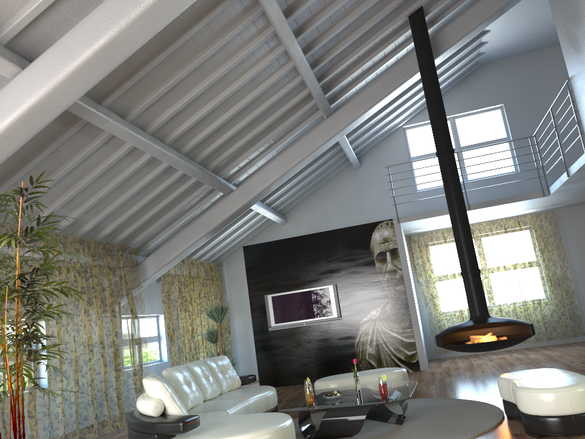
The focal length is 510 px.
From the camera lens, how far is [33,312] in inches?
159

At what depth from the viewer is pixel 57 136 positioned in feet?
16.8

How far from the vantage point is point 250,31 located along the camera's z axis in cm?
553

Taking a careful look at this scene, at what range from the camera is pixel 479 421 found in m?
4.32

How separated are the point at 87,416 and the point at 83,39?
8.31 metres

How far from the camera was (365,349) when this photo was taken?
8686 mm

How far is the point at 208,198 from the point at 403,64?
12.2ft

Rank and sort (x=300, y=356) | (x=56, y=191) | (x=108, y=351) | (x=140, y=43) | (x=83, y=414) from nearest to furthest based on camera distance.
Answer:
(x=140, y=43), (x=56, y=191), (x=300, y=356), (x=83, y=414), (x=108, y=351)

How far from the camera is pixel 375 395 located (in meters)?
4.61

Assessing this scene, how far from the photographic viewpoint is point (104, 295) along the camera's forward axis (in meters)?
11.3

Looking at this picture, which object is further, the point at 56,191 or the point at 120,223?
the point at 120,223

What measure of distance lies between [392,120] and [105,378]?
9733 millimetres

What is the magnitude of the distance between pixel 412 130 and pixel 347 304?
4300mm

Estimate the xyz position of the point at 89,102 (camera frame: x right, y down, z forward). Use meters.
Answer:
(-1.91, -1.10, 4.79)

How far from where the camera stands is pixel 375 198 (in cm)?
1076

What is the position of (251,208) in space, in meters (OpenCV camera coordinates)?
(-0.82, -0.21, 9.97)

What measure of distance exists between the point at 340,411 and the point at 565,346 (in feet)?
20.6

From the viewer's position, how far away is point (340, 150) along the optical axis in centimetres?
1013

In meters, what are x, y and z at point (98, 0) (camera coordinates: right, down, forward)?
(-1.58, -1.78, 4.12)

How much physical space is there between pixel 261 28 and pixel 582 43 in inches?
142

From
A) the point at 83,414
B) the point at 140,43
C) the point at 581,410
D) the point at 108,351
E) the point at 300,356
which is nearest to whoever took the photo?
the point at 581,410
